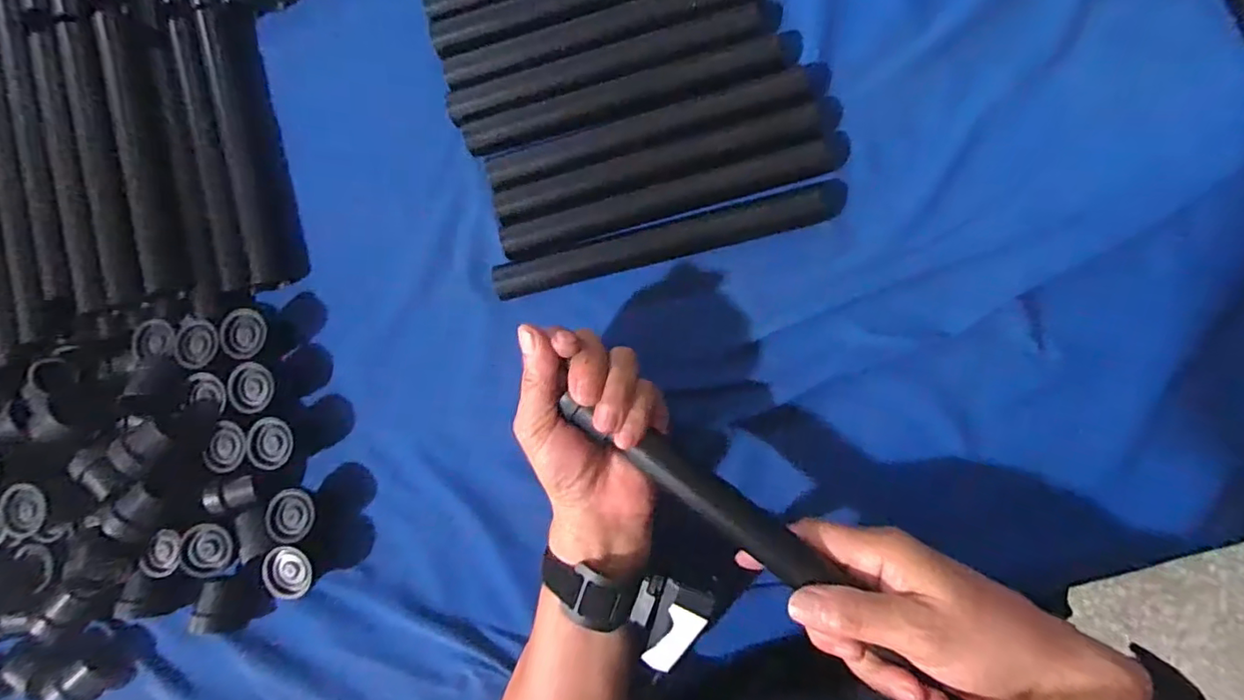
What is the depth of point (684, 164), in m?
0.374
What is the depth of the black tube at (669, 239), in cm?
38.5
